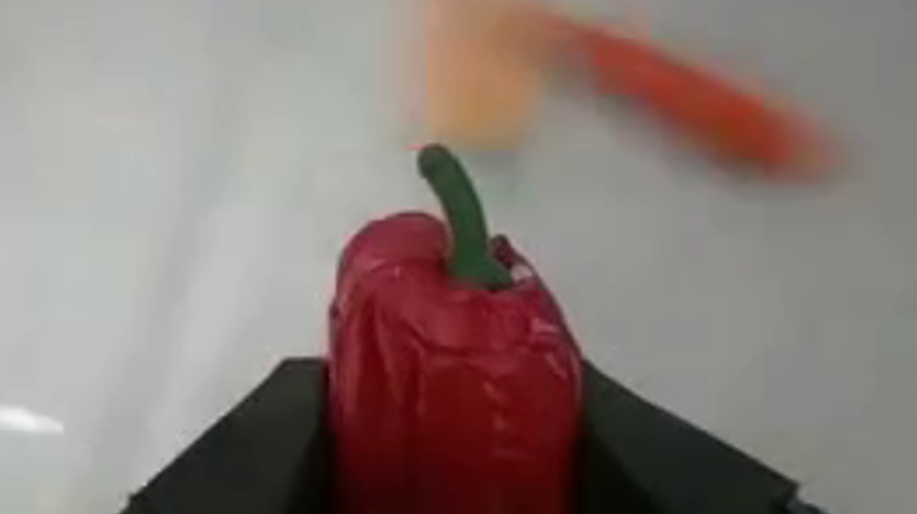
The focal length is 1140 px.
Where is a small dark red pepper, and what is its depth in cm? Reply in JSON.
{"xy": [449, 431], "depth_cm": 8.6}
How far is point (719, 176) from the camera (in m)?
0.23
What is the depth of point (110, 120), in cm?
23.2
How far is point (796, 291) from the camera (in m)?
0.22
